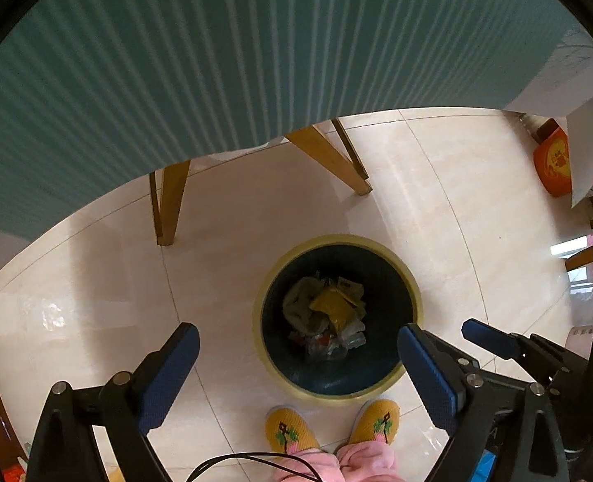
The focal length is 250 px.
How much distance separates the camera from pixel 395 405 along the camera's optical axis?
0.478m

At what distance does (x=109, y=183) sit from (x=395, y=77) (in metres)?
0.103

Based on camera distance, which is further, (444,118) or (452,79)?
(444,118)

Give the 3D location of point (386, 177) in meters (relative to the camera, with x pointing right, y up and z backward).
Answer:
(0.234, 0.169, -0.626)

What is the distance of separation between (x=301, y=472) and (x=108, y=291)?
64.7 cm

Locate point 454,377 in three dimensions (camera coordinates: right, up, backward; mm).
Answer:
(53, -45, -64)

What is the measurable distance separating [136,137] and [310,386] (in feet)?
1.178

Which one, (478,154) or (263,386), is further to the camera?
(478,154)

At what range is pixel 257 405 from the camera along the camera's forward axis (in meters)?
0.506

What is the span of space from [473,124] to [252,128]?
3.234 ft

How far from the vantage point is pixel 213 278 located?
22.34 inches

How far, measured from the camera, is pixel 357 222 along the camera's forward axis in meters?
0.598

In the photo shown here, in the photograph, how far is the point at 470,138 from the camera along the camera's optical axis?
0.674 m

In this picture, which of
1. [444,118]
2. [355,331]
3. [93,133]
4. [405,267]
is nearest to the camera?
[93,133]

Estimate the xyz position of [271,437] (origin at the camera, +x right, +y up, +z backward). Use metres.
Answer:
(-0.056, -0.432, -0.437)

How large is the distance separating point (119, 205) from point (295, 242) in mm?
522

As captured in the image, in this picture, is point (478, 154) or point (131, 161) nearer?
point (131, 161)

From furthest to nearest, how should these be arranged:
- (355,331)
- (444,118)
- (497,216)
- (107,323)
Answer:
(444,118), (497,216), (107,323), (355,331)

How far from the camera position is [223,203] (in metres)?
0.602

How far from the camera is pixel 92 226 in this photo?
58.7 cm

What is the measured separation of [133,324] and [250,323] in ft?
1.052

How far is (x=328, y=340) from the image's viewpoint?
47.3cm

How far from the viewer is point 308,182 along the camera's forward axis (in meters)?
0.616
